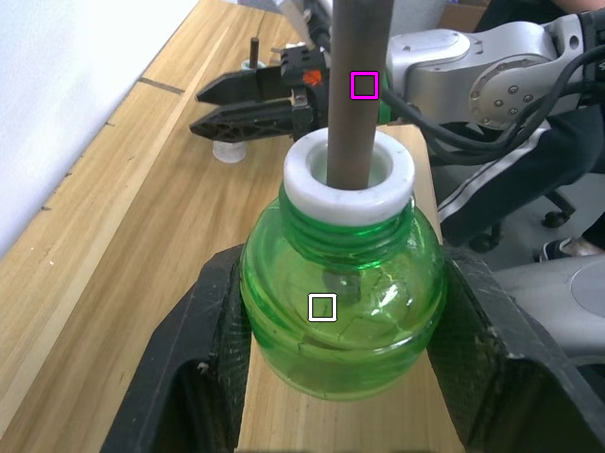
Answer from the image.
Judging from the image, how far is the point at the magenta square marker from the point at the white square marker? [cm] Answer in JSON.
{"answer_cm": 3.8}

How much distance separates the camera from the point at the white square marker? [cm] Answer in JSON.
{"answer_cm": 6.7}

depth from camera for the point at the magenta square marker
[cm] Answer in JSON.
{"answer_cm": 5.4}

